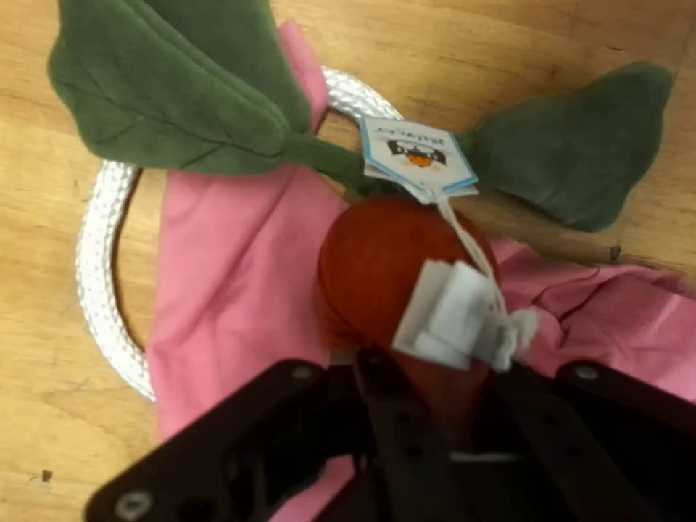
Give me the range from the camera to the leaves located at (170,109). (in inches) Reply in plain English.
The camera is separated from the leaves located at (170,109) by 6.5in.
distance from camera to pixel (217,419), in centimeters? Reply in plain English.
The camera sees pixel (217,419) at a depth of 10.2cm.
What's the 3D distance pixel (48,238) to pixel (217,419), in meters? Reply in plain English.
The Euclidean distance from pixel (48,238) to pixel (217,419) measures 0.150m.
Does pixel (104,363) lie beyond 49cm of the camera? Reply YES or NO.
NO
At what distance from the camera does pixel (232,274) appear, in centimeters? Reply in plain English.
The depth of pixel (232,274) is 21.4cm.
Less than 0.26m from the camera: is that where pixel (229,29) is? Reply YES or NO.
YES
